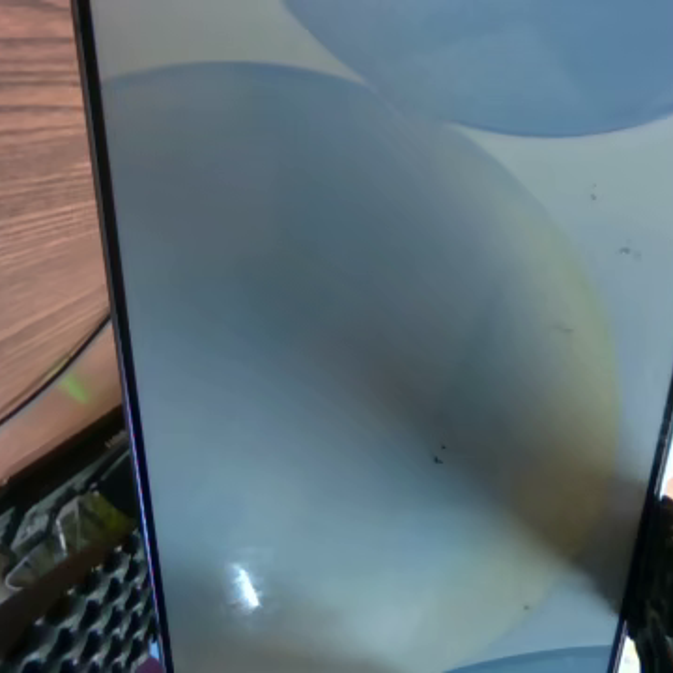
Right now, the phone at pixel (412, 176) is 58 millimetres from the gripper tips.
